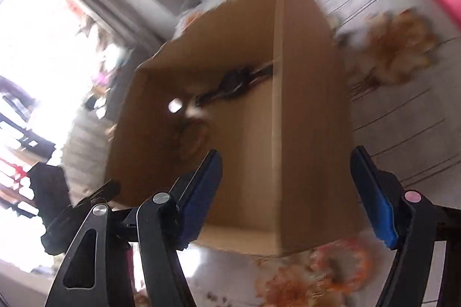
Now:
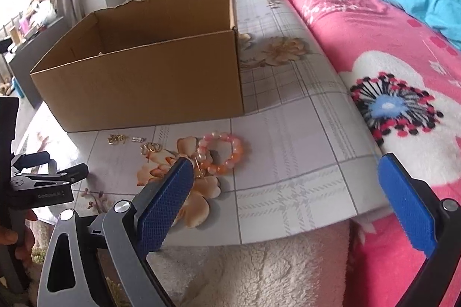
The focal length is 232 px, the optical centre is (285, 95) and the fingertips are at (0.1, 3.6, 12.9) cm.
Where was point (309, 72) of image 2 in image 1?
[453, 96]
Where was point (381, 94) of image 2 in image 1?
out of view
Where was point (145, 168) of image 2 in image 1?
[260, 279]
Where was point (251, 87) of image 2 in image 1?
[368, 139]
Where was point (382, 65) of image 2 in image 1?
out of view
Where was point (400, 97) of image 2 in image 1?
out of view
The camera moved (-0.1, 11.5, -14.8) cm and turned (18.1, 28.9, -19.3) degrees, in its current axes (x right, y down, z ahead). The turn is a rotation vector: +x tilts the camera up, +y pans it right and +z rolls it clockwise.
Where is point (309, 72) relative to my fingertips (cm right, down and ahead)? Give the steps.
In image 1: (453, 96)
Lens distortion: significant, but it mostly cancels in the depth
Corrected for the turn = (453, 96) rotated by (-18.1, -28.9, 19.3) degrees = (301, 197)
Parallax in y = 197 - 72 = 125 px
Pixels from centre = 197 - 95 = 102 px
Depth = (focal length * move down - pixels from centre * move ahead) / parallax = (232 * 11.5 - 102 * (-14.8)) / 125 = (2668 - (-1509.6)) / 125 = 4177.6 / 125 = 33.4 cm
Right of the camera = (x - centre x) * depth / focal length = (309 - 285) * 33.4 / 232 = 3.5 cm
Down from the camera = (y - centre y) * depth / focal length = (72 - 95) * 33.4 / 232 = -3.3 cm
From the fingertips = (right, down, depth) - fingertips = (3.5, -3.3, 33.4) - (0.1, 3.6, 12.9) = (3.4, -6.9, 20.5) cm
If I closed now, would that point be between the fingertips? no
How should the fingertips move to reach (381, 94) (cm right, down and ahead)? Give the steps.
In image 1: out of view, so can't triangulate
Depth ~ 28.1 cm
Right of the camera ~ 12.4 cm
Down from the camera ~ -0.1 cm
From the fingertips = (right, down, depth) - fingertips = (12.4, -0.1, 28.1) - (0.1, 3.6, 12.9) = (12.3, -3.7, 15.2) cm
If I closed now, would that point be between the fingertips? no
